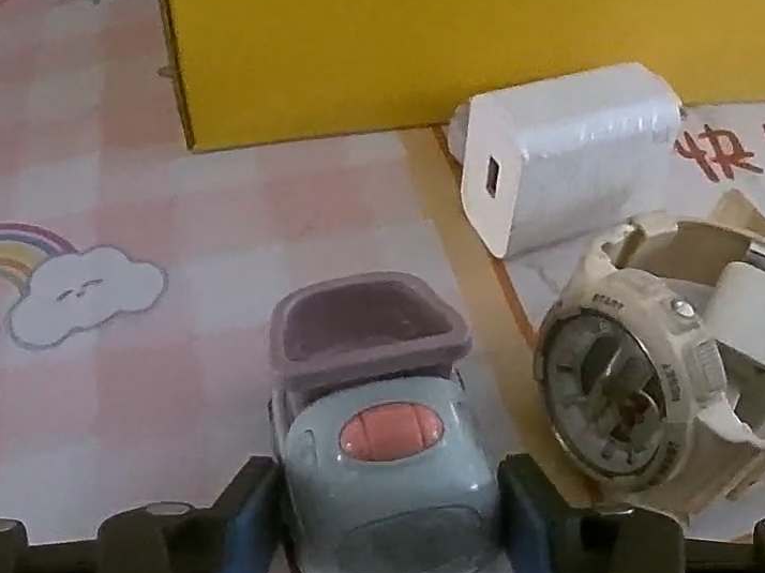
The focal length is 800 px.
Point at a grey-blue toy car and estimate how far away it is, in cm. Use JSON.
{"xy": [380, 473], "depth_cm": 12.5}
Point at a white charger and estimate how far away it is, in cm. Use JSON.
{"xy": [563, 152], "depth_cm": 19.2}
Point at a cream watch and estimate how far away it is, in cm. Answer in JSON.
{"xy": [606, 387], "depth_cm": 15.5}
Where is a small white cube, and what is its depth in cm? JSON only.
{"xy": [758, 322], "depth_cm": 17.2}
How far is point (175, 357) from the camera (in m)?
0.193
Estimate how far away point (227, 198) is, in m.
0.229
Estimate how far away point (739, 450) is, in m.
0.140
